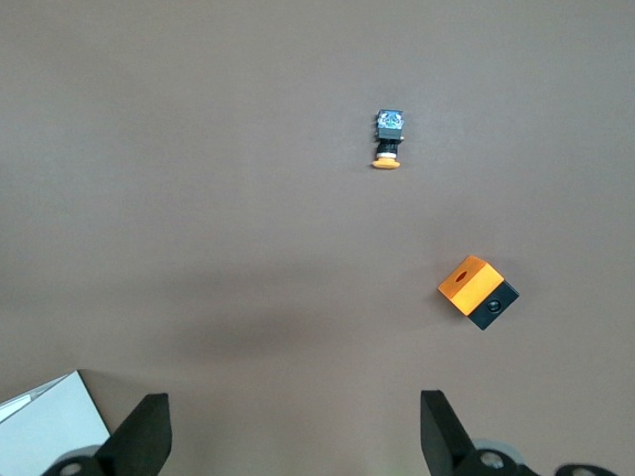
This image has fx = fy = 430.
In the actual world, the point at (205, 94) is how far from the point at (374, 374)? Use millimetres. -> 498
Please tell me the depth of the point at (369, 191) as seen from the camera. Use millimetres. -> 635
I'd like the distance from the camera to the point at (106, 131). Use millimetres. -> 642
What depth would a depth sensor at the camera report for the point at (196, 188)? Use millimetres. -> 647
